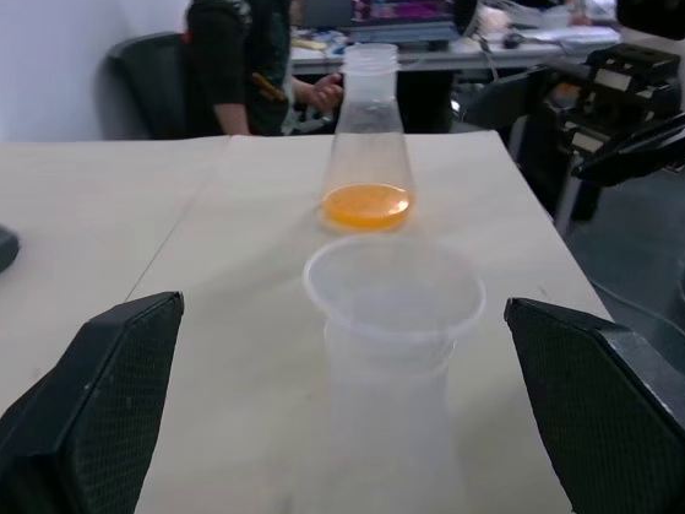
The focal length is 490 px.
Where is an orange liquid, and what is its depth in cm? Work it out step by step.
Location: (367, 205)
Edge pixels: (322, 207), (409, 207)
Size in the image = 409 - 322 = 87 px
Real size ≈ 9.1 cm
Distance from the camera = focal length · real size / size in the image = 490 · 9.1 / 87 = 51.3 cm
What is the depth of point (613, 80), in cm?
25.1
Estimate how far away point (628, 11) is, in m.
0.243
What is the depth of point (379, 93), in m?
0.445
